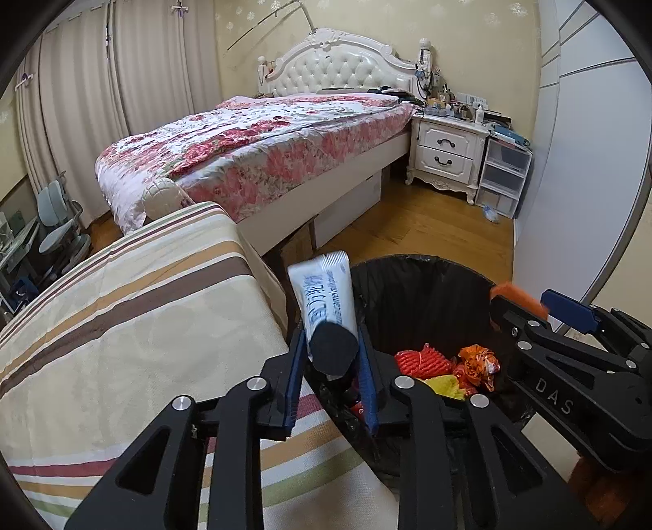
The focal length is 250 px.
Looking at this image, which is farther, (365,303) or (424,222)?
(424,222)

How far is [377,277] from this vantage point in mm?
318

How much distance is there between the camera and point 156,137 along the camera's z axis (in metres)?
1.263

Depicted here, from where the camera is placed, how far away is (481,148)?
1239 millimetres

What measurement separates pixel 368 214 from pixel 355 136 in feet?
1.743

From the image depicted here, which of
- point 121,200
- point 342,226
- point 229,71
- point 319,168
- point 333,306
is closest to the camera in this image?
point 333,306

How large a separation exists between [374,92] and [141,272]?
179.5 cm

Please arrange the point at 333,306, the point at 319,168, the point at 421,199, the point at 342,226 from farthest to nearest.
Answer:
1. the point at 421,199
2. the point at 342,226
3. the point at 319,168
4. the point at 333,306

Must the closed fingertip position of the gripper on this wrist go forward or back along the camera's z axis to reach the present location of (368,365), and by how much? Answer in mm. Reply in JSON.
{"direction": "back", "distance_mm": 42}

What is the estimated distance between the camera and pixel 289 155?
28.99 inches

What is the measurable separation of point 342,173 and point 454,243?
703 millimetres

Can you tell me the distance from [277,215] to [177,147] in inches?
16.95

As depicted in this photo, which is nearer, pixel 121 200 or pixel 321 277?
pixel 321 277

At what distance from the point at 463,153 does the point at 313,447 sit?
1751mm

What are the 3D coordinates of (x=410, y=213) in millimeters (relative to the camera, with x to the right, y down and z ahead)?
(494, -368, 1439)

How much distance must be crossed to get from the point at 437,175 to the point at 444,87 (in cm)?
76.7

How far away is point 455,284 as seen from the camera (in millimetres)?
307

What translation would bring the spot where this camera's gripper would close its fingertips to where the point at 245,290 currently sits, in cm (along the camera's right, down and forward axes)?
(-6.9, -2.1, 6.8)

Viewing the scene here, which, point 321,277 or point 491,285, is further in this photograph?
point 491,285

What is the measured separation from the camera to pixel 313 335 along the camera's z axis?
105 mm

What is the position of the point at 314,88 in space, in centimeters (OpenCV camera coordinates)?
(-14.4, -177.9, 190.5)

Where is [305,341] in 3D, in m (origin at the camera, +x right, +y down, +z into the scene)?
(-0.011, 0.030, 0.109)

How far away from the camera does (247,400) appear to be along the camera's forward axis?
67 millimetres

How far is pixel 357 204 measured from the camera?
1.321 meters

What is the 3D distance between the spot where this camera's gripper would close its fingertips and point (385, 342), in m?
0.211

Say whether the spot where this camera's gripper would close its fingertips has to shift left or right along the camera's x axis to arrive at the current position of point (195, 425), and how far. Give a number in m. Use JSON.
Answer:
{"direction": "left", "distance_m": 0.040}

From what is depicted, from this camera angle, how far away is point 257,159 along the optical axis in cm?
64.2
